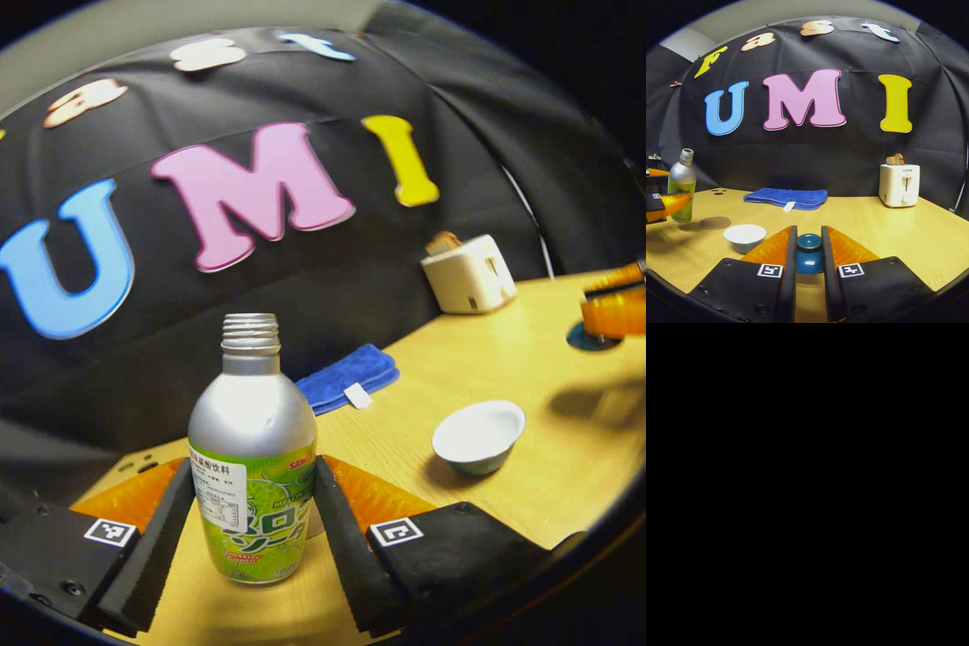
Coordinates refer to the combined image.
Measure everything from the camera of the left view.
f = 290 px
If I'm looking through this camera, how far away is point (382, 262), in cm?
59.2
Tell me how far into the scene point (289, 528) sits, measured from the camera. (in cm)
10.9
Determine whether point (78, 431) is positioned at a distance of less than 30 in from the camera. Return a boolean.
True
